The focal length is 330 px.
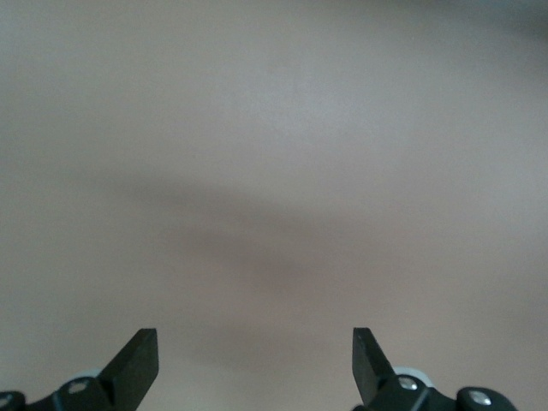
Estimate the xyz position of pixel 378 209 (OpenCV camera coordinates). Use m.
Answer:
(0.167, 0.000, 0.541)

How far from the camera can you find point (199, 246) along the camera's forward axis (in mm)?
546

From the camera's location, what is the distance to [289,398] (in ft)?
1.979

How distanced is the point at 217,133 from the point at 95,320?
0.383m

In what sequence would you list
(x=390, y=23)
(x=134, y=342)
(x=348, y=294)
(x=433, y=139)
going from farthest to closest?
(x=348, y=294) > (x=433, y=139) > (x=390, y=23) > (x=134, y=342)

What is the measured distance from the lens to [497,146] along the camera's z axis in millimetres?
527

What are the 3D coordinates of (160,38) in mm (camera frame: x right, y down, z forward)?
(-171, -253, 486)

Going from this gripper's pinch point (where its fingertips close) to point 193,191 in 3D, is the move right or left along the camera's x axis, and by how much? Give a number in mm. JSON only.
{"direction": "left", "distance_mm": 123}

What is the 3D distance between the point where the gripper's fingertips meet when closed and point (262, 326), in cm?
43.5

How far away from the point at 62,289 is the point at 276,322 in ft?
1.201

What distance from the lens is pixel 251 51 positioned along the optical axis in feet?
1.616

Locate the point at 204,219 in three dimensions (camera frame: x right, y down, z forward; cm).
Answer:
(-11.7, 1.7, 53.8)

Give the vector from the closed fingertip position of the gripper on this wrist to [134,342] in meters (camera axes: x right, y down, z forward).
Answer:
(-0.048, -0.008, -0.031)

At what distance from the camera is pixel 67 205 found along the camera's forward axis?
52.8 cm

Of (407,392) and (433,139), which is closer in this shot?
(407,392)

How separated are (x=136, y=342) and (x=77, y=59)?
0.511m

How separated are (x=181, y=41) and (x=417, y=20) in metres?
0.351

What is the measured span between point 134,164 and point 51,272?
0.233 m

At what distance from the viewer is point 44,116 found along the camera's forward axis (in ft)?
1.648

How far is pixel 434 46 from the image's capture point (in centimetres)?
49.7

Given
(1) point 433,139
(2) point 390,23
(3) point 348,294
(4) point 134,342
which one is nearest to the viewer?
(4) point 134,342

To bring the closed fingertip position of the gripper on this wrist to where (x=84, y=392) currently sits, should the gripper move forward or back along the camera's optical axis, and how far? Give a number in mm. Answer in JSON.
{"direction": "back", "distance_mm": 63}

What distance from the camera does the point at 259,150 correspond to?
1.703 ft

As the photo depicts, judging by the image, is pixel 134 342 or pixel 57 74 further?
pixel 57 74

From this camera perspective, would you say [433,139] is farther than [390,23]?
Yes

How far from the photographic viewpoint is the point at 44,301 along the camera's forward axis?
21.94 inches

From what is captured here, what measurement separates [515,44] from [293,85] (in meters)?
0.343
